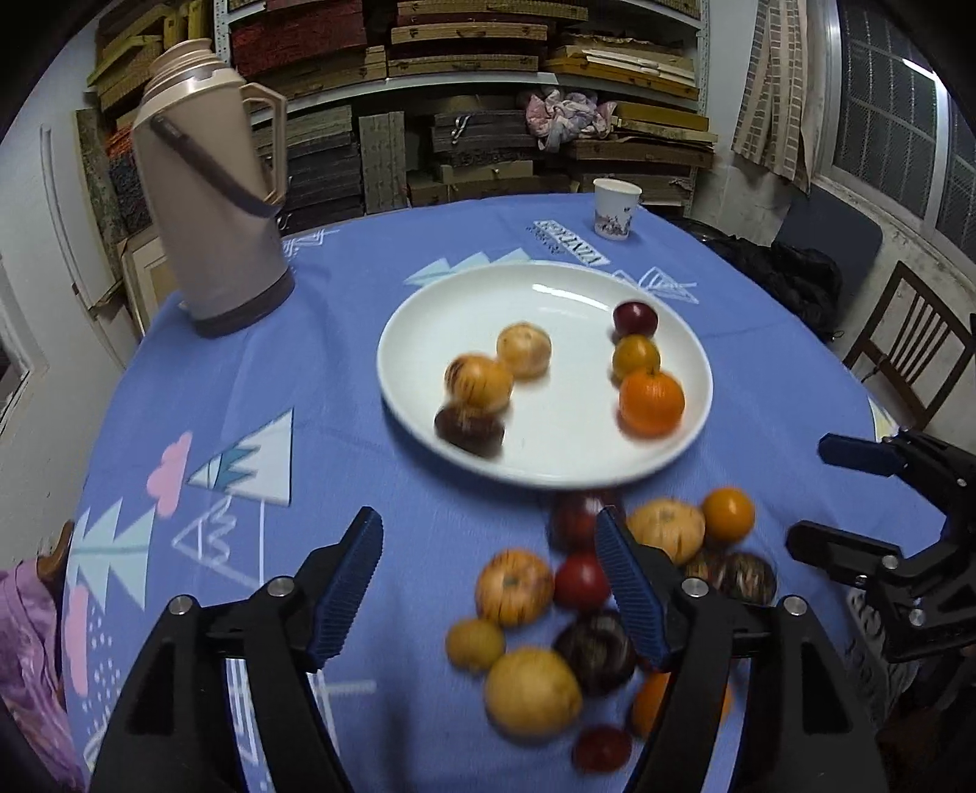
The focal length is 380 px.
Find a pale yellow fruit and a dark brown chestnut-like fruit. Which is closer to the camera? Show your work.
Pale yellow fruit: pixel (534, 698), depth ≈ 11.8 cm
Dark brown chestnut-like fruit: pixel (473, 430), depth ≈ 21.4 cm
Comparison: 11.8 < 21.4
Closer to the camera: pale yellow fruit
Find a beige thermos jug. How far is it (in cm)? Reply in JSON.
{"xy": [211, 199], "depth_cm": 26.1}
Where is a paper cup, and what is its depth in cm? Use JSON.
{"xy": [618, 196], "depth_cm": 44.4}
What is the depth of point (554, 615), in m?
0.177
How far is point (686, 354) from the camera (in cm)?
28.2
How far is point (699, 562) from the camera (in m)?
0.168
